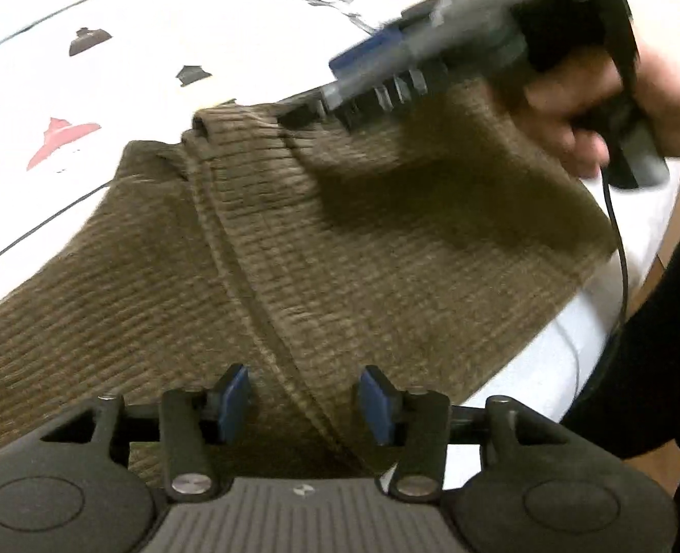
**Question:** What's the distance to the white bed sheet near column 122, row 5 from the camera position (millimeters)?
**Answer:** roughly 307 mm

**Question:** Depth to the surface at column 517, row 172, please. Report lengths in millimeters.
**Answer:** roughly 243 mm

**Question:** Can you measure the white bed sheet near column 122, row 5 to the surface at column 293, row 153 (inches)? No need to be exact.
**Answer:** roughly 14 in

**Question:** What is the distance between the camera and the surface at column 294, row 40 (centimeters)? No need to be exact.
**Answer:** roughly 32 cm

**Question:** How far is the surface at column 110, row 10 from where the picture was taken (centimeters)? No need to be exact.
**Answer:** roughly 30 cm

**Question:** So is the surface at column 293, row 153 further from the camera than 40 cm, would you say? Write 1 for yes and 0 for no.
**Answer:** 0

